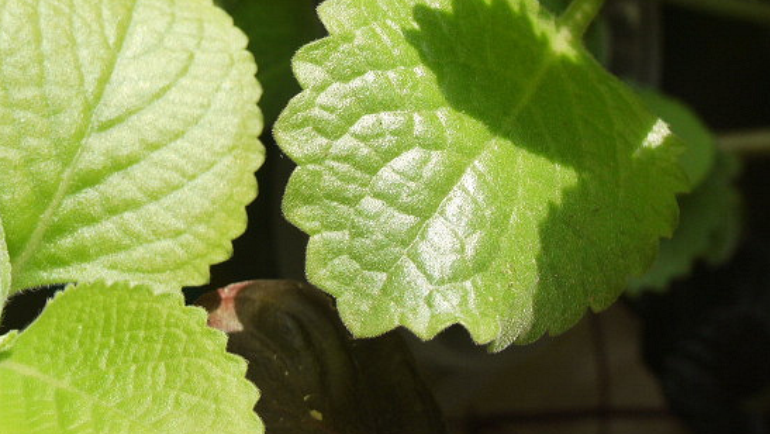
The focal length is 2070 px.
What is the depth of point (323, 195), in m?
0.29
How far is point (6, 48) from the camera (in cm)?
29.0
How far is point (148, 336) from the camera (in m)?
0.28
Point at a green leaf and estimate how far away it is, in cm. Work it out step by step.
Position in the image: (468, 155)
Opposite edges: (327, 3), (603, 306)
Span in pixels = sqrt((603 - 327)**2 + (306 - 3)**2) = 410 px
Physical span ~ 5.8 cm
Depth = focal length * physical span / span in pixels = 2070 * 5.8 / 410 = 29.3 cm
